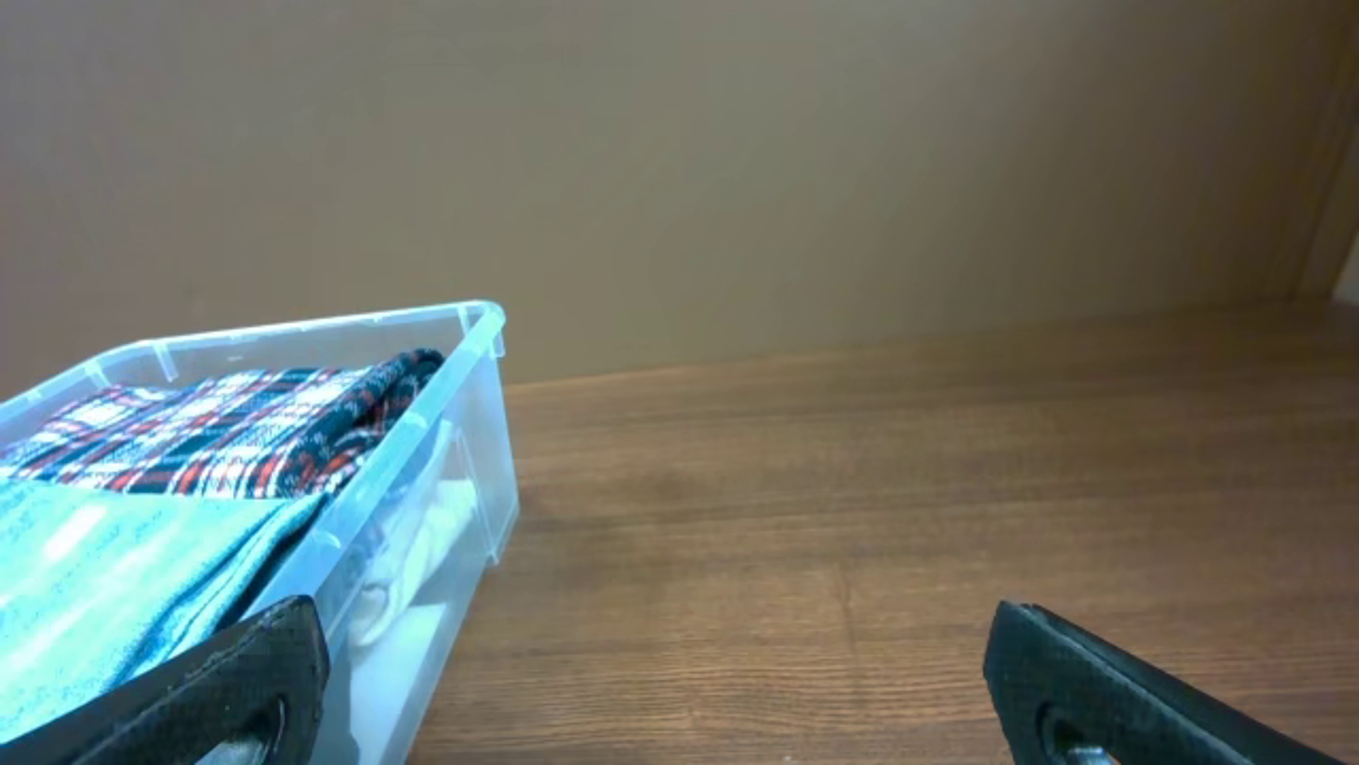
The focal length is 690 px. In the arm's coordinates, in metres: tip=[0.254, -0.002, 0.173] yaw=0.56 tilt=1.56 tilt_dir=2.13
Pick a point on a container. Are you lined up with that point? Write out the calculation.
Container: at (457, 455)
Going straight down, the gripper lands: below the image
Error right in the image ≈ -0.124 m
Error up in the image ≈ 0.229 m
Image right, in the arm's axes = (cos(yaw), sin(yaw)) = (cos(0.56), sin(0.56)) = (0.847, 0.531)
Image up, in the arm's axes = (-sin(yaw), cos(yaw)) = (-0.531, 0.847)
Move = error right × image right + error up × image up = -0.124 × (0.847, 0.531) + 0.229 × (-0.531, 0.847) = (-0.227, 0.128) m
New position = tip + move = (0.254, -0.002) + (-0.227, 0.128) = (0.027, 0.126) m
Distance to move = √((-0.227)² + 0.128²) = 0.261 m
Lined up (within 0.02 m)? 0.261 ≥ 0.02, so no
